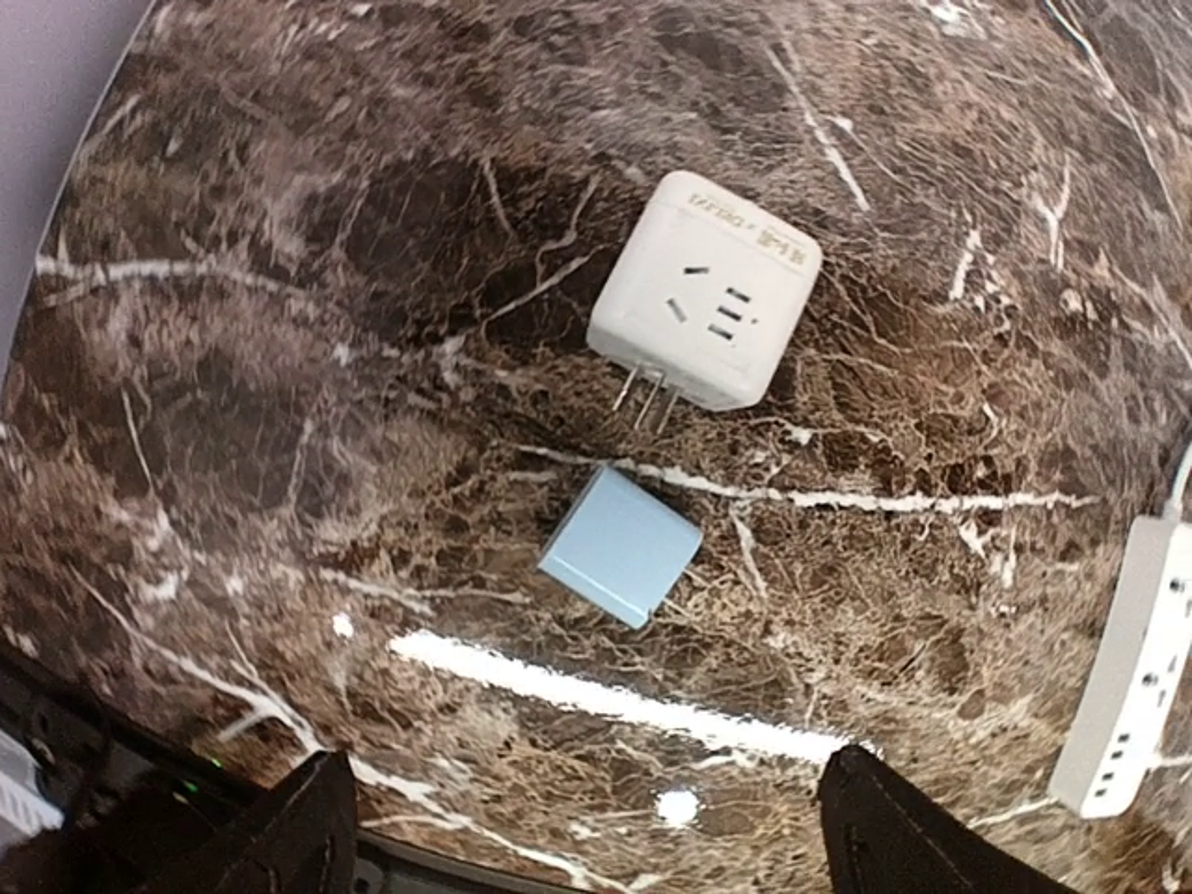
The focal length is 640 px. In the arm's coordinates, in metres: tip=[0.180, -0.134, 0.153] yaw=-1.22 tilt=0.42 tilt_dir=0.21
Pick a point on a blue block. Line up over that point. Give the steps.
Blue block: pixel (623, 544)
Spot straight below the gripper: (569, 592)
Gap right in the image ≈ 0.018 m
Gap up in the image ≈ 0.022 m
Image right, in the arm's axes = (cos(yaw), sin(yaw)) = (cos(-1.22), sin(-1.22)) = (0.344, -0.939)
Image up, in the arm's axes = (-sin(yaw), cos(yaw)) = (0.939, 0.344)
Move = gap right × image right + gap up × image up = 0.018 × (0.344, -0.939) + 0.022 × (0.939, 0.344) = (0.027, -0.009) m
Goal = tip + move = (0.180, -0.134) + (0.027, -0.009) = (0.207, -0.143) m
Length of the move = √(0.027² + (-0.009)²) = 0.028 m
Lined up already (within 0.02 m)? 0.028 ≥ 0.02, so no
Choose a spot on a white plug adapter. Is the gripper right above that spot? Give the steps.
White plug adapter: pixel (704, 289)
Spot straight below the gripper: (569, 592)
Gap right in the image ≈ 0.040 m
Gap up in the image ≈ 0.099 m
Image right, in the arm's axes = (cos(yaw), sin(yaw)) = (cos(-1.22), sin(-1.22)) = (0.344, -0.939)
Image up, in the arm's axes = (-sin(yaw), cos(yaw)) = (0.939, 0.344)
Move = gap right × image right + gap up × image up = 0.040 × (0.344, -0.939) + 0.099 × (0.939, 0.344) = (0.107, -0.004) m
Goal = tip + move = (0.180, -0.134) + (0.107, -0.004) = (0.287, -0.138) m
Length of the move = √(0.107² + (-0.004)²) = 0.107 m
Lined up (within 0.02 m)? 0.107 ≥ 0.02, so no
